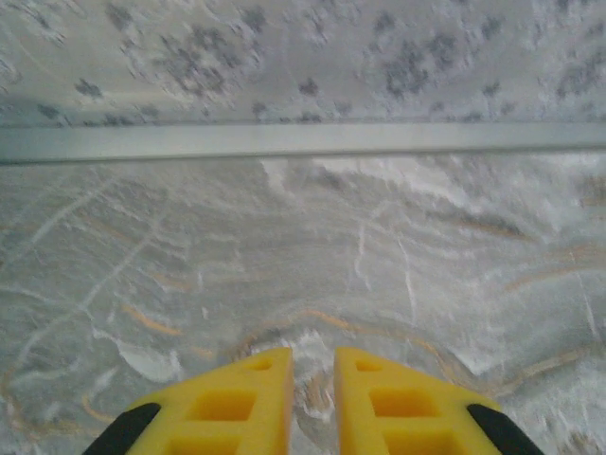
### What's the spatial distance between the metal rail at [303, 140] and pixel [420, 74]?
A. 4.7 cm B. 2.9 cm C. 1.8 cm D. 7.5 cm
D

### What's the spatial distance between pixel [474, 310] and pixel [102, 301]?
A. 18.8 cm B. 69.6 cm C. 36.2 cm
A

### What's the spatial distance between pixel [513, 30] and pixel [162, 211]?
A. 41.1 cm B. 20.0 cm C. 84.7 cm D. 9.7 cm
B

### What's the spatial distance between pixel [85, 408] and pixel [189, 63]?
A. 8.5 cm B. 4.3 cm C. 16.5 cm
C

### In terms of distance to the camera, which is greater: pixel [102, 301] or the metal rail at [303, 140]?
A. the metal rail at [303, 140] B. pixel [102, 301]
A

### Is pixel [474, 310] or pixel [85, 408] the nearer one?
A. pixel [474, 310] B. pixel [85, 408]
B

### How far away does pixel [189, 63] sit from the point where this was shot?
A. 18.0 cm B. 10.0 cm
A

### What distance is pixel [162, 211] from the camera at?
A. 11.9 cm B. 7.4 cm C. 19.1 cm
C

